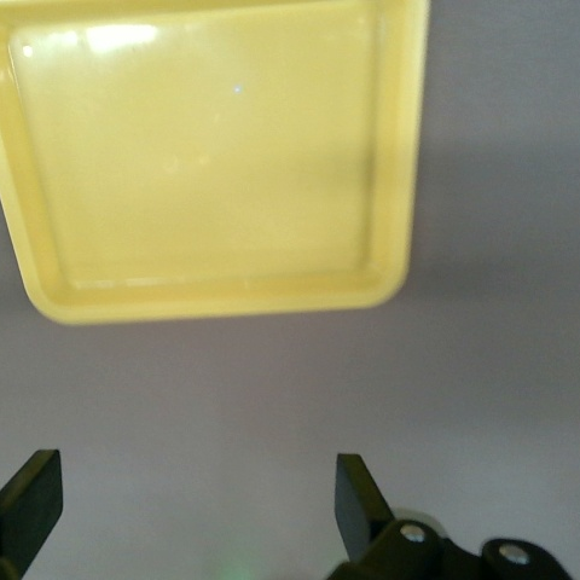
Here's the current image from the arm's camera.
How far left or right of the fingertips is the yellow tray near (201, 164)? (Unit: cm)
Left: 1.4 centimeters.

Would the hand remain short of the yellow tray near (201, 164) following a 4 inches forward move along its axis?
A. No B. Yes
B.

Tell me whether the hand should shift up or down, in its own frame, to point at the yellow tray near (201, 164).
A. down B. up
B.

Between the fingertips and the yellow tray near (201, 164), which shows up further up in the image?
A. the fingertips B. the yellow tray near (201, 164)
B.

